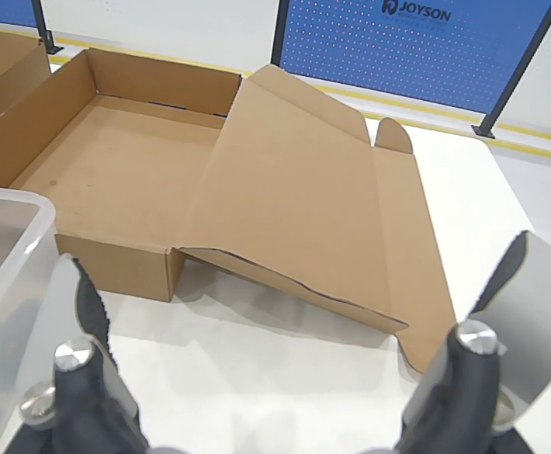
The spot at pixel [84, 373] sits 7.6 cm from the camera.
The nearer to the camera, of the spot at pixel [267, 86] and the spot at pixel [379, 303], is the spot at pixel [379, 303].
The distance between the lens and the spot at pixel [515, 65] is 222.5 cm.
When the spot at pixel [94, 328] and the spot at pixel [549, 39] are compared by distance to the camera, the closer is the spot at pixel [94, 328].
